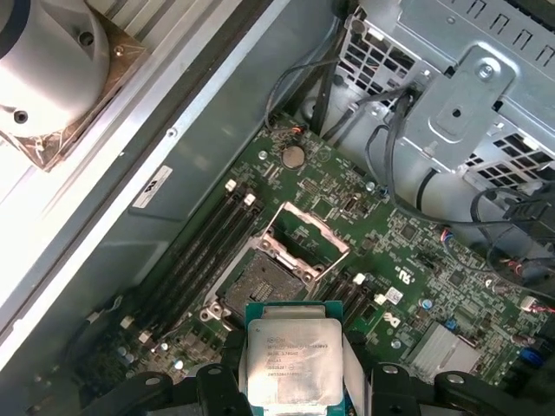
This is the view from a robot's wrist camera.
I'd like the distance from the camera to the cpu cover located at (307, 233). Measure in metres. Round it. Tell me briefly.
Somewhere near 0.31 m.
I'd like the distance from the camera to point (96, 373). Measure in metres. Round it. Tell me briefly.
Somewhere near 0.30 m.
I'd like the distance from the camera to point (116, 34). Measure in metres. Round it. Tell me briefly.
Somewhere near 0.34 m.
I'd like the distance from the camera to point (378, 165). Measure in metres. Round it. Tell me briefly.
Somewhere near 0.32 m.
